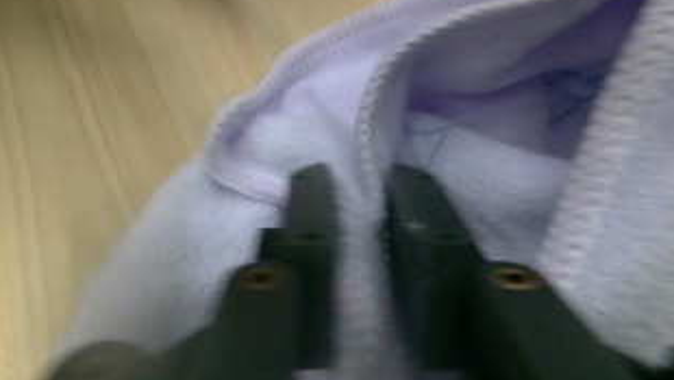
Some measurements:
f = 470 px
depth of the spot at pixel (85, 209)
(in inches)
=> about 5.3in
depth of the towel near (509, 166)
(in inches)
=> about 4.2in
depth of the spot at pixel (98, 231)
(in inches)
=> about 5.1in
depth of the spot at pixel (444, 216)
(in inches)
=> about 3.3in
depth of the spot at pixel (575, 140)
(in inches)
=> about 4.3in
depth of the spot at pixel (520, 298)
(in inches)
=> about 2.6in
